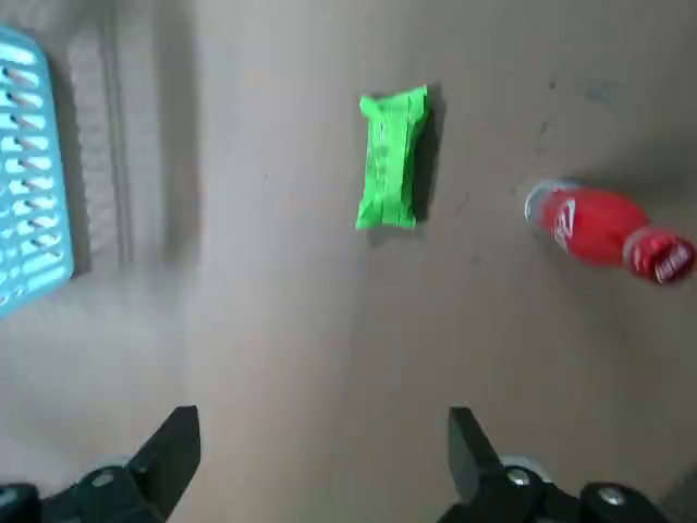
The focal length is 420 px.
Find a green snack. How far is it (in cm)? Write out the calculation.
Pixel: (395, 117)
Endpoints: (390, 224), (394, 96)
Apparent size = sqrt((394 - 390)^2 + (224 - 96)^2) = 128 px
True size: about 11.3 cm
Depth = focal length * true size / apparent size = 420 * 11.3 / 128 = 37.1 cm
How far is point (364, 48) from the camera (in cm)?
37.6
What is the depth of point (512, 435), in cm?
46.7
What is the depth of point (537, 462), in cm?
47.2
